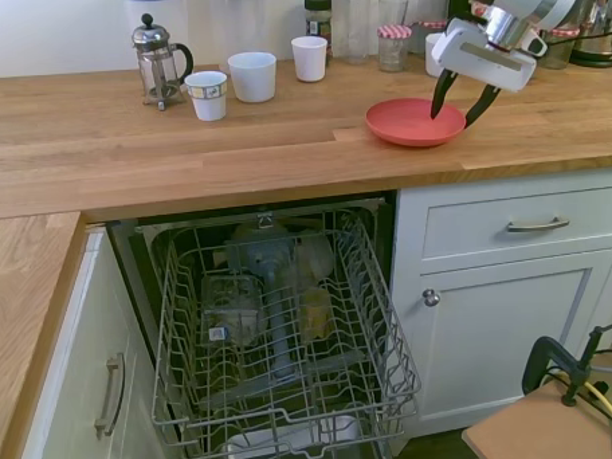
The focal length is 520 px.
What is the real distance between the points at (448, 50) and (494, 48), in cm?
8.1
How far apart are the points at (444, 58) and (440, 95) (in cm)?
7.6
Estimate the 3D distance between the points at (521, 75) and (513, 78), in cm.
1.6
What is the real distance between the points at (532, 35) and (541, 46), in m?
0.04
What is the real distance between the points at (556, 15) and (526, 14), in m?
0.04
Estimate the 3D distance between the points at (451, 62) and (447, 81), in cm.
3.9
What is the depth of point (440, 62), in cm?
90.6
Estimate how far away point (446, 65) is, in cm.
91.2
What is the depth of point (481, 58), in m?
0.92
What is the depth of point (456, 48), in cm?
89.6
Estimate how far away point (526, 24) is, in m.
0.86
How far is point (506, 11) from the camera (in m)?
0.79
